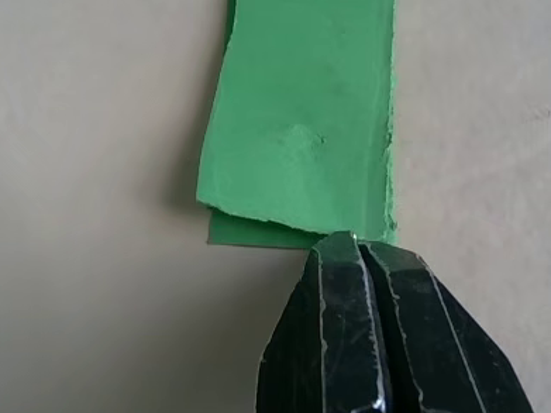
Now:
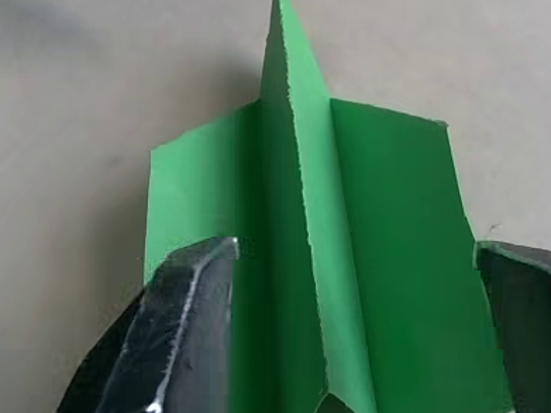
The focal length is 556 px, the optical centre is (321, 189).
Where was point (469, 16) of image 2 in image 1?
out of view
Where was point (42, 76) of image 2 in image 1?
out of view
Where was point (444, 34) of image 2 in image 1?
out of view
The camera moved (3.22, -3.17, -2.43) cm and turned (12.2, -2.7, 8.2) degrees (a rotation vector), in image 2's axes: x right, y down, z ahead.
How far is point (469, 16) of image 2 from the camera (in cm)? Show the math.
Match in image 1: out of view, so can't triangulate
Depth ~ 22.8 cm
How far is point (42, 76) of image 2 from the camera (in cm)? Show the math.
Match in image 1: out of view, so can't triangulate
Depth ~ 20.9 cm
